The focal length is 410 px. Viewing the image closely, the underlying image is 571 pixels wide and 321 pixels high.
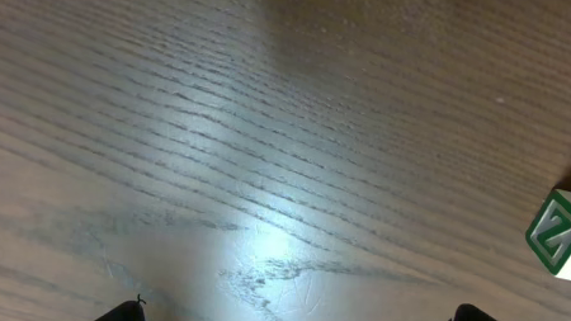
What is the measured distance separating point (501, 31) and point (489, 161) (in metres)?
0.06

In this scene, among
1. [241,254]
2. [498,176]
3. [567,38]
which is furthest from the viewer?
[241,254]

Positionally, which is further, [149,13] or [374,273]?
[374,273]

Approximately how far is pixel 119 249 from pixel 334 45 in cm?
14.6

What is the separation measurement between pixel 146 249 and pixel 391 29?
0.511ft

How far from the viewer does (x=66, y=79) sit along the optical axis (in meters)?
0.18

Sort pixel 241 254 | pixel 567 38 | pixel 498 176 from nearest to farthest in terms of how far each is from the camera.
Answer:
pixel 567 38 → pixel 498 176 → pixel 241 254

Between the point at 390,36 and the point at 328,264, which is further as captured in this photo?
the point at 328,264

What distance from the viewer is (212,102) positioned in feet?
0.58

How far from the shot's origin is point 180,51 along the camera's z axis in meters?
0.17

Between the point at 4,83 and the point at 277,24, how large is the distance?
0.12 meters

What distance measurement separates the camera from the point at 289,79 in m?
0.17

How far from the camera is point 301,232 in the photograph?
203 mm

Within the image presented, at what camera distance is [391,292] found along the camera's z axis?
0.22 meters

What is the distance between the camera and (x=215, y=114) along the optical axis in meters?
0.18

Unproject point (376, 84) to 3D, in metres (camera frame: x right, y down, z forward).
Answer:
(0.038, -0.031, 0.171)

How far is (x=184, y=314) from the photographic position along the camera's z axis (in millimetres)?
228

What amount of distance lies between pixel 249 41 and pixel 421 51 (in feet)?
0.23

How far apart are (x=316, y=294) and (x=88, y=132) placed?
13.8cm

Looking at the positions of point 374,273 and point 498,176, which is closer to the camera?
point 498,176

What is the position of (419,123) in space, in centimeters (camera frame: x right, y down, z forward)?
(5.8, -1.6, 17.7)

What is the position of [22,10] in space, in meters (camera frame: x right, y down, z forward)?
(-0.102, -0.058, 0.165)

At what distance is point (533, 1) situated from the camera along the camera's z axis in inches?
6.13
